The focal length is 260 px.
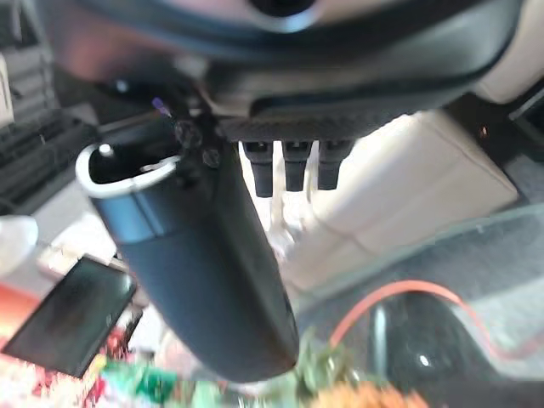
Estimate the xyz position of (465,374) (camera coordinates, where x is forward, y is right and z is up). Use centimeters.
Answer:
(19.3, 14.8, -12.3)

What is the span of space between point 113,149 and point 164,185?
1.6cm

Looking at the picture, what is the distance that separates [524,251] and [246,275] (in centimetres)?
23.9

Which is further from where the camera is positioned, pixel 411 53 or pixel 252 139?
pixel 252 139

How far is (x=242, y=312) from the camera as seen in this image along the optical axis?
0.080 m

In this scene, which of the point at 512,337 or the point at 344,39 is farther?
the point at 512,337

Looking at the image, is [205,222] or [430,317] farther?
[430,317]

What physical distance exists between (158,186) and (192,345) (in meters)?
0.054

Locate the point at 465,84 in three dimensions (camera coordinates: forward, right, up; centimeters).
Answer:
(5.2, 4.0, 2.6)

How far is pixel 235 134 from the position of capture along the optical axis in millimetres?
69

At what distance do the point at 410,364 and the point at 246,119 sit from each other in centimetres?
27.2

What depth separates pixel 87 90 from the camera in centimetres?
5.3

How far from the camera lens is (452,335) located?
21.7 centimetres

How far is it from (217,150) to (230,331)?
5.6 centimetres

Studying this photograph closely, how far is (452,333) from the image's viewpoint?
218mm

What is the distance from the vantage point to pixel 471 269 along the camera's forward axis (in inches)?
8.98

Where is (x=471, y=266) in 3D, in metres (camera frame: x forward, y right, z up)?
(0.230, 0.181, -0.048)

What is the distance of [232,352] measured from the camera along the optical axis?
8.4 centimetres

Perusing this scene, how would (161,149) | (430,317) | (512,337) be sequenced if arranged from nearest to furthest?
(161,149), (512,337), (430,317)

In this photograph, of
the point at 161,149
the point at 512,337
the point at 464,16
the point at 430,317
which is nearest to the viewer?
the point at 464,16

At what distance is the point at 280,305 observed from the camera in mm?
90

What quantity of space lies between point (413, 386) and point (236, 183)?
0.833 ft

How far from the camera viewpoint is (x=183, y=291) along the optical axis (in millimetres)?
73
